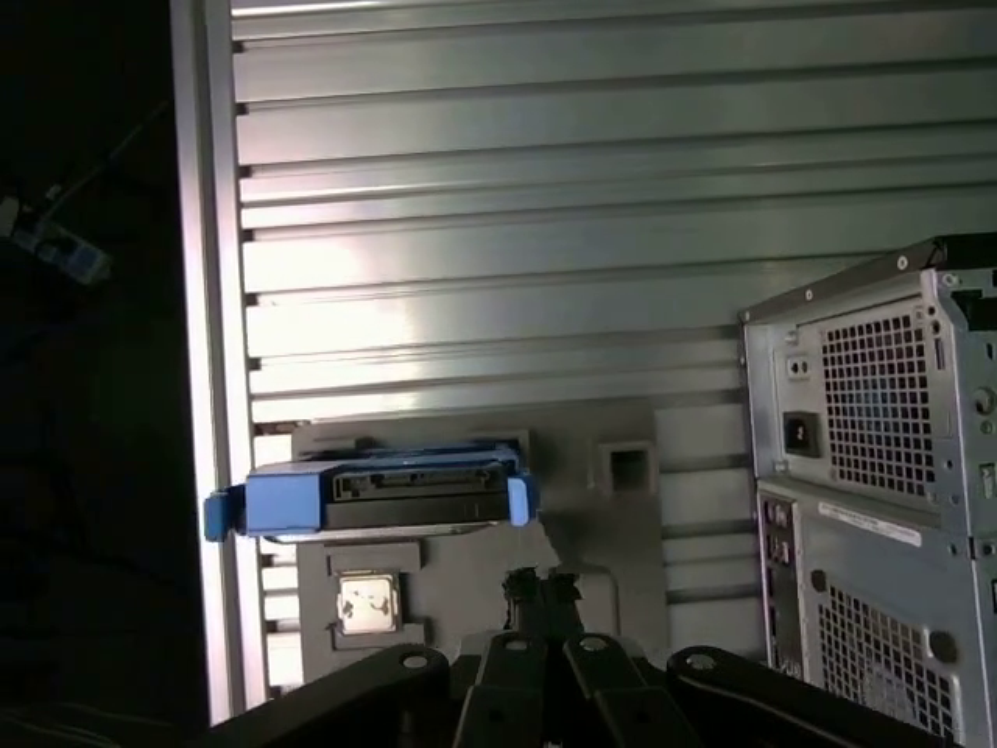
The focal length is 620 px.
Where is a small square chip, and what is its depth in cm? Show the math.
Location: (369, 602)
Edges: (337, 603), (399, 603)
Apparent size = 399 - 337 = 62 px
True size ~ 3.5 cm
Depth = focal length * true size / apparent size = 620 * 3.5 / 62 = 35.0 cm
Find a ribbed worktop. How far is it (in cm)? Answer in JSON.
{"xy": [546, 234], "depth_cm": 37.5}
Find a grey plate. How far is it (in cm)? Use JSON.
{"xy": [623, 546], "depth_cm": 36.5}
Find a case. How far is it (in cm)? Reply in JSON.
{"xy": [873, 469], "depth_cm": 27.3}
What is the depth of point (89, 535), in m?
1.158
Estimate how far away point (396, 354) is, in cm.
37.4
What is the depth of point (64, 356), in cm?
116.3
